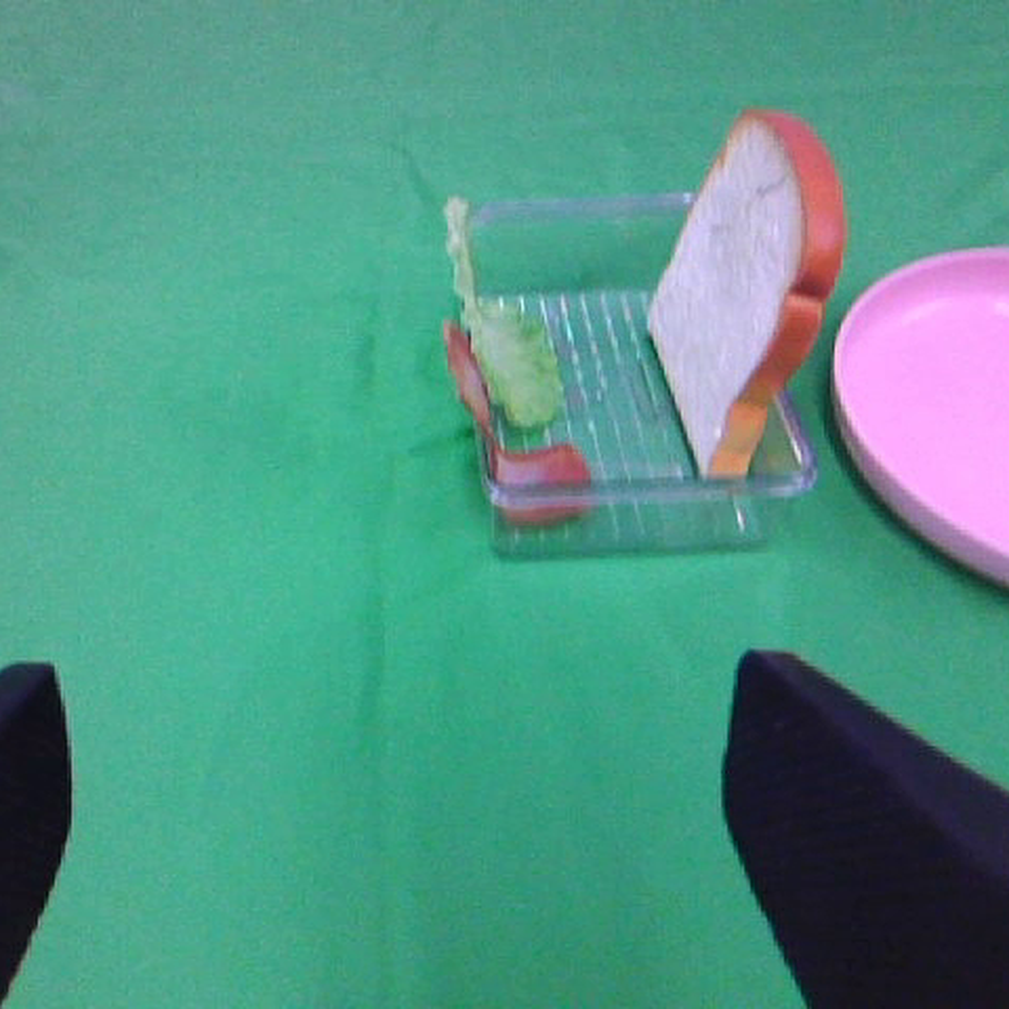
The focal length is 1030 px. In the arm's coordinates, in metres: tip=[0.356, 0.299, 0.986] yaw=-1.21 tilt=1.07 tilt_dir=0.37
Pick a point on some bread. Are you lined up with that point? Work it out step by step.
Bread: pixel (745, 284)
Going straight down, the gripper lands: below the picture
Offset right in the picture ≈ 0.149 m
Offset up in the picture ≈ 0.282 m
Picture right, in the arm's axes = (cos(yaw), sin(yaw)) = (cos(-1.21), sin(-1.21)) = (0.353, -0.936)
Picture up, in the arm's axes = (-sin(yaw), cos(yaw)) = (0.936, 0.353)
Move = offset right * picture right + offset up * picture up = 0.149 * (0.353, -0.936) + 0.282 * (0.936, 0.353) = (0.317, -0.040) m
New position = tip + move = (0.356, 0.299) + (0.317, -0.040) = (0.673, 0.259) m
Distance to move = sqrt(0.317^2 + (-0.040)^2) = 0.320 m
Lined up (within 0.02 m)? 0.320 >= 0.02, so no
